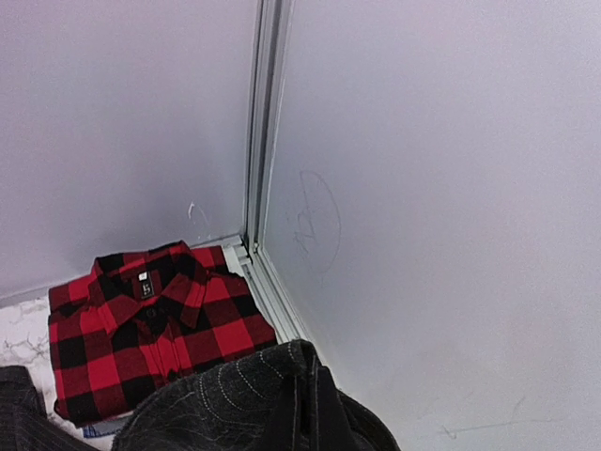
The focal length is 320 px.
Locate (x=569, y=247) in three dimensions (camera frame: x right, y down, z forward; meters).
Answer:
(0.150, 0.013, 0.130)

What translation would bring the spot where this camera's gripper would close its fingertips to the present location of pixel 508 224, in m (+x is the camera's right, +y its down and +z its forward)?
(0.130, -0.051, 0.074)

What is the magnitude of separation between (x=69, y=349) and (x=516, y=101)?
480 mm

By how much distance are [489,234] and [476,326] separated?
0.074m

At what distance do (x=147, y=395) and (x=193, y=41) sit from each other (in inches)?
15.86

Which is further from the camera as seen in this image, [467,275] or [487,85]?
[467,275]

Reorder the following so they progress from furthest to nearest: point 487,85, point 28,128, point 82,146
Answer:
point 82,146, point 28,128, point 487,85

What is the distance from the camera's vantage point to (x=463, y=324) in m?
0.218

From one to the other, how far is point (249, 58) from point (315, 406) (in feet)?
1.337

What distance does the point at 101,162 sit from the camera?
0.385 metres

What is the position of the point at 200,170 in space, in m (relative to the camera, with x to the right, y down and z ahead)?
(-0.142, -0.080, 0.480)

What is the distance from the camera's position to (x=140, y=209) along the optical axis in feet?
1.559

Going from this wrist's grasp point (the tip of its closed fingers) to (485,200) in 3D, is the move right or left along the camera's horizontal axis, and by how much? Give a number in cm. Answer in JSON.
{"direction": "right", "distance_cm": 12.1}

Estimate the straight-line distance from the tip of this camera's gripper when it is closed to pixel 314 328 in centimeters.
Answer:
41.4

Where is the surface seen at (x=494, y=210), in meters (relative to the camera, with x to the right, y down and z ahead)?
(0.126, -0.008, 0.175)

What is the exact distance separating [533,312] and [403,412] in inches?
8.78

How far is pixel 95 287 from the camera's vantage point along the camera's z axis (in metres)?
0.352

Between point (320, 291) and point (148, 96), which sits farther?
point (320, 291)

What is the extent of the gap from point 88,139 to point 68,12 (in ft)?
0.548

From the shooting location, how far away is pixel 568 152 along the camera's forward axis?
0.396 feet

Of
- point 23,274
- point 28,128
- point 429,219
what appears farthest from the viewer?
point 23,274

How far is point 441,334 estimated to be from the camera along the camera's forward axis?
0.242 m

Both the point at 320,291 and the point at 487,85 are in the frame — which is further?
the point at 320,291

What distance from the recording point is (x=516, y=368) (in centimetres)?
17.4

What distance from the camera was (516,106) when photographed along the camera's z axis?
143 millimetres

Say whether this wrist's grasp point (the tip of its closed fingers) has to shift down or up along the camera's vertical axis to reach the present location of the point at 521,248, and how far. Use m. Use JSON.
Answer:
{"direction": "up", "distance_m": 0.036}

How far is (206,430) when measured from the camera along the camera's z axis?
9.4 centimetres
